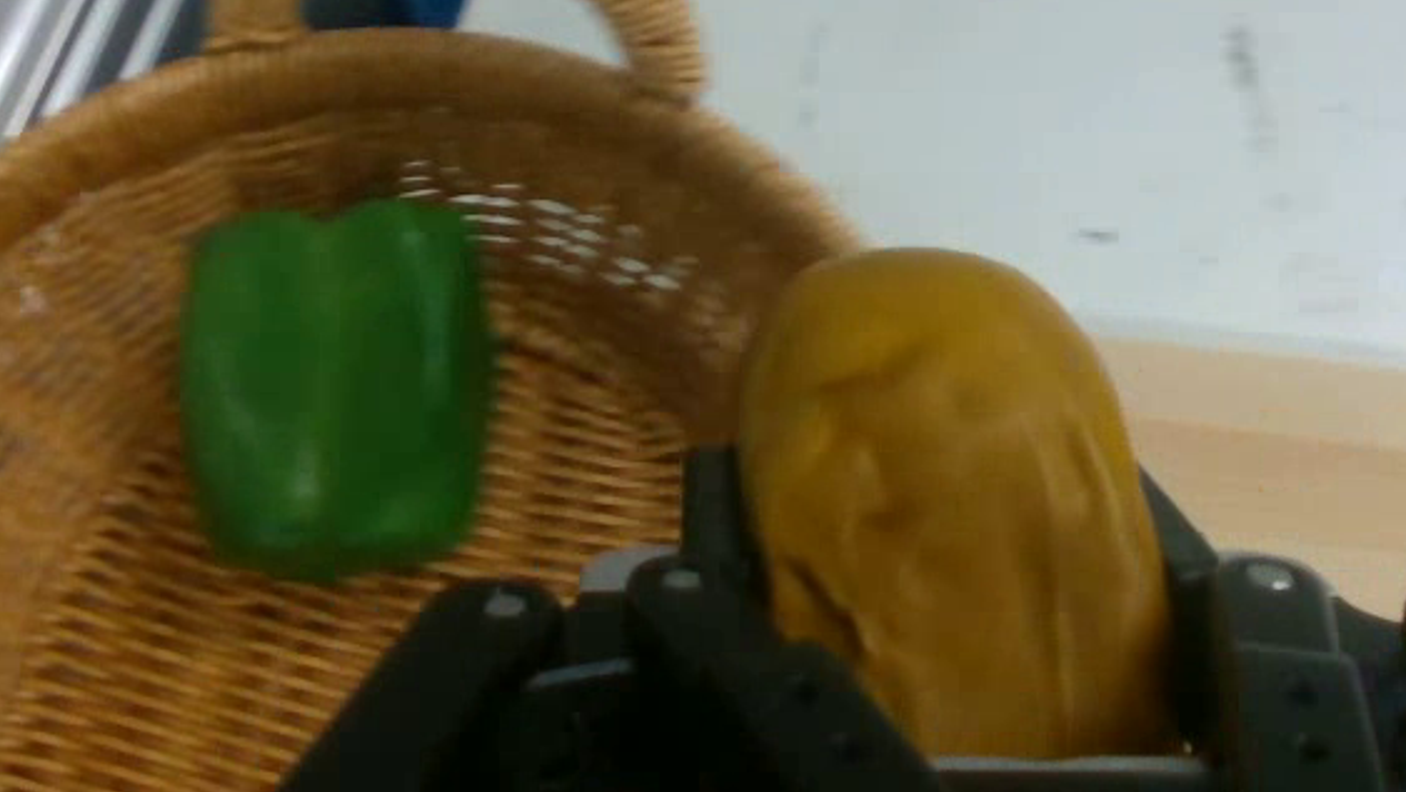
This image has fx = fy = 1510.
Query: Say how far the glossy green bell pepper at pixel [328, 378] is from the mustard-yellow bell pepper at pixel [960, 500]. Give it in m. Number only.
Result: 0.186
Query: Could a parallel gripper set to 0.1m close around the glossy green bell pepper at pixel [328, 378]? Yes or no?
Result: Yes
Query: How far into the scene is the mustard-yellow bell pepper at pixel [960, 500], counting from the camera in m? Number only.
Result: 0.143
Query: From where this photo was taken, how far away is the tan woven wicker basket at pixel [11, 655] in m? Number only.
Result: 0.347
